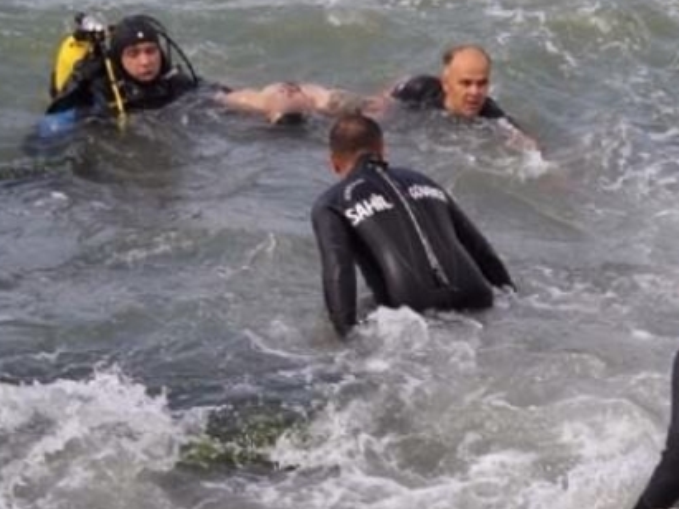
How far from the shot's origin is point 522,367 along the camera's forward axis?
8370 millimetres

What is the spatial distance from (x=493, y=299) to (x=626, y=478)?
81.0 inches

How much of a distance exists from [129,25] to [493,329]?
4348 mm

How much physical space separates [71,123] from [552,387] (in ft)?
17.0

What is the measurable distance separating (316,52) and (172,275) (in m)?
4.91

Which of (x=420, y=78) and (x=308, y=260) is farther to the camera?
(x=420, y=78)

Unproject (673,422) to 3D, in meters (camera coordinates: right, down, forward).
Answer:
(1.30, 0.65, 6.37)

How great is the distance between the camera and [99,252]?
10.3 m

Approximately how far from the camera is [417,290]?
854cm

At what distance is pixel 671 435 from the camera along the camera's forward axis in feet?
20.8

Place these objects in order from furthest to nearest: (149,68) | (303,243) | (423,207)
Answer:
(149,68)
(303,243)
(423,207)

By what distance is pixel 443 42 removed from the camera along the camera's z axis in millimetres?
14447

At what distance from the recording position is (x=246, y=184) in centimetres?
1140

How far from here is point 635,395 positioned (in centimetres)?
799

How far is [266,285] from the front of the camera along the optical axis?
9.69m

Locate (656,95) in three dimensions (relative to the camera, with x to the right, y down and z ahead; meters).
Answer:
(2.56, -1.29, 13.28)

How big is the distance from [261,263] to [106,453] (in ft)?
8.82

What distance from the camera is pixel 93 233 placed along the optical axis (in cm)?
1061

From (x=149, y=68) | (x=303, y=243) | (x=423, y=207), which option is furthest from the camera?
(x=149, y=68)

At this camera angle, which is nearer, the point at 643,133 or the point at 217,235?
the point at 217,235

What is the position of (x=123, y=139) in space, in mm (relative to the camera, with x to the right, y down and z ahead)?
(-1559, -827, 12016)

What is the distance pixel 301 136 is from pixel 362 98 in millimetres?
839
